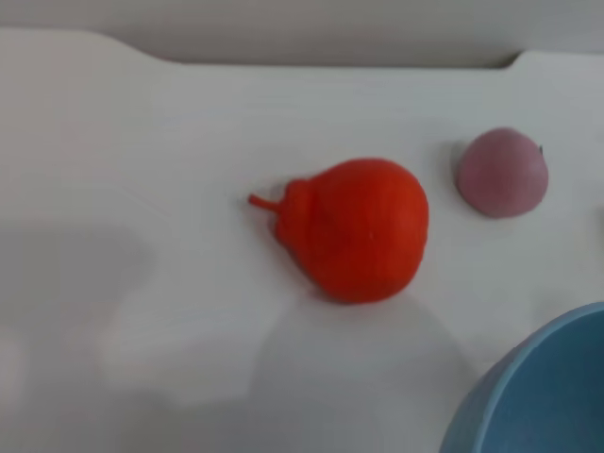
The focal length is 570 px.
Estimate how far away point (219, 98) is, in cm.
36.8
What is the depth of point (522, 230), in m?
0.428
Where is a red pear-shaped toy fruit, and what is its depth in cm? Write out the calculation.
Location: (354, 227)
Opposite edges: (293, 255), (429, 207)
Apparent span = sqrt((429 - 293)^2 + (255 - 207)^2) = 144 px
Actual span: about 8.2 cm
Distance = focal length * actual span / apparent span = 570 * 8.2 / 144 = 32.5 cm
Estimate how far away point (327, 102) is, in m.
0.407
